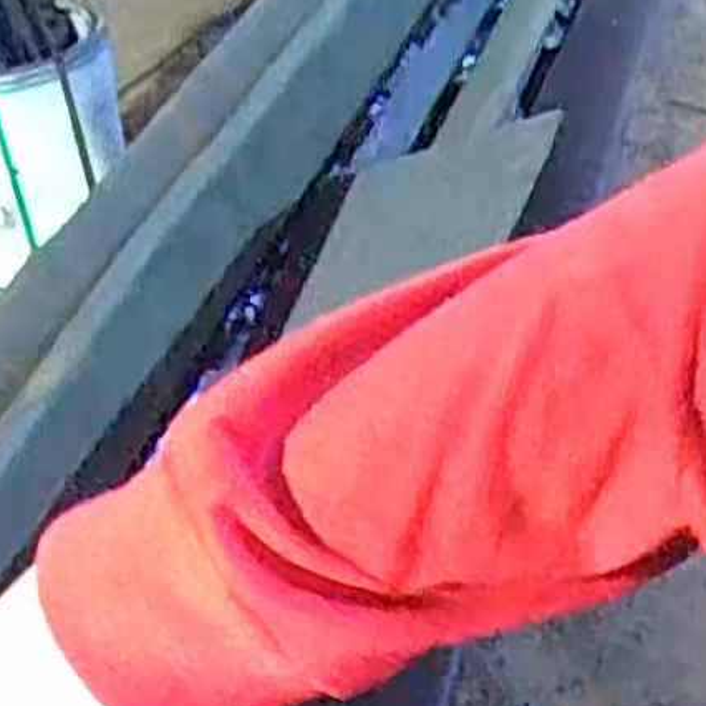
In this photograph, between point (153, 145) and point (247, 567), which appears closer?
point (247, 567)

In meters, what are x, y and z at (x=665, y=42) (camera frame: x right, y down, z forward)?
(0.303, -0.299, 1.177)

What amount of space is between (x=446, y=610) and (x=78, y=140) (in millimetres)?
713

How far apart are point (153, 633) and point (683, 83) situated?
42.48 inches

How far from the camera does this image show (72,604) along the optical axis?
0.203 m

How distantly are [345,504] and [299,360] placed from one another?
0.115 feet

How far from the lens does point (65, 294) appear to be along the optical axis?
46.0 centimetres

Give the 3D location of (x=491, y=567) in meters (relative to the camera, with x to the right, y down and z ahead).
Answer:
(0.026, 0.040, 0.217)

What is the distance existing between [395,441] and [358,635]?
0.115 feet

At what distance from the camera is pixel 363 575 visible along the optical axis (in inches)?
8.21

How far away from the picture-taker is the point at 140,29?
1575 millimetres

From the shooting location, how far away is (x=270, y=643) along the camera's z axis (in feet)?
0.664

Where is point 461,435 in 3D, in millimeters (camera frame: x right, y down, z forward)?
(19, 14, 206)

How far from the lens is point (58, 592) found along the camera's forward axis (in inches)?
8.09

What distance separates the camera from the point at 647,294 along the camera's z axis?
21.0 centimetres

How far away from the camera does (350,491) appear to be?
0.679ft

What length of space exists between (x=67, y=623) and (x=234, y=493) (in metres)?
0.036

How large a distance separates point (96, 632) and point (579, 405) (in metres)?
0.092

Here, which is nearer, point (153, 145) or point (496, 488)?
point (496, 488)

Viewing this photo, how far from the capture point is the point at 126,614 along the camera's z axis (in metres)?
0.202
